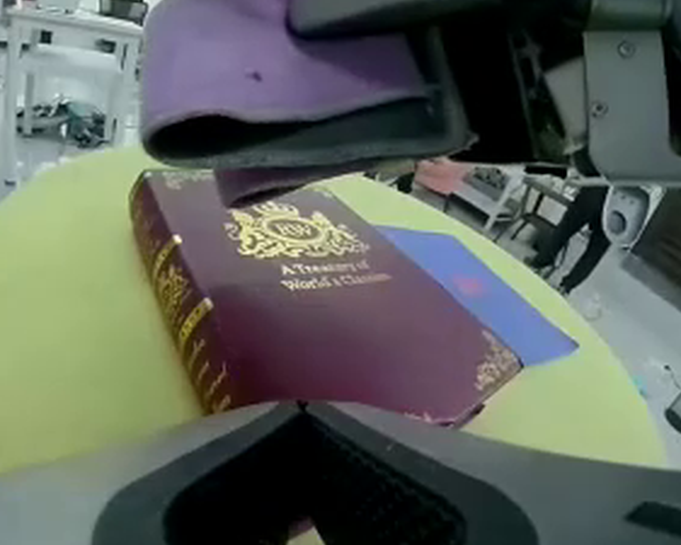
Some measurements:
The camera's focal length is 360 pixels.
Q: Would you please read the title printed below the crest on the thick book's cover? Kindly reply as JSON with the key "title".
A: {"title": "A Treasury of World's Classics"}
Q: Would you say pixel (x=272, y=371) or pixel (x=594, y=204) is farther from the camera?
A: Pixel (x=594, y=204)
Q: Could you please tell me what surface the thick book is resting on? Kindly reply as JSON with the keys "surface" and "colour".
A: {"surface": "table", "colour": "yellow-green"}
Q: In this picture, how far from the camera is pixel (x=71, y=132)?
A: About 196 cm
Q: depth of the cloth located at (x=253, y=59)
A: About 13 cm
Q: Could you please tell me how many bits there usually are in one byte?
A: Eight bits
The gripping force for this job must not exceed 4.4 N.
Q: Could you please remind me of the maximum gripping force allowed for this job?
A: The maximum gripping force allowed is 4.4 N.
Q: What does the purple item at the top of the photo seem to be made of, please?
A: Soft fabric
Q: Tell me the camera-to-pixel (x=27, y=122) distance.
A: About 169 cm
